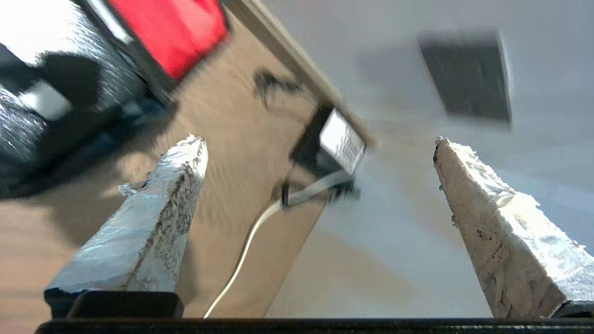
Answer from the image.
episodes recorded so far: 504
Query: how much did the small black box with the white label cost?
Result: i can't tell its price from a photo.
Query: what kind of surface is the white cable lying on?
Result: a tan, wood-like surface
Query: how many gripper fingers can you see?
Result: two
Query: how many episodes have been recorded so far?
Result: 504 episodes
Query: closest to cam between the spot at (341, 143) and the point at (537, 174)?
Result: the point at (537, 174)
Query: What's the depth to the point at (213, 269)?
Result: approximately 67 cm
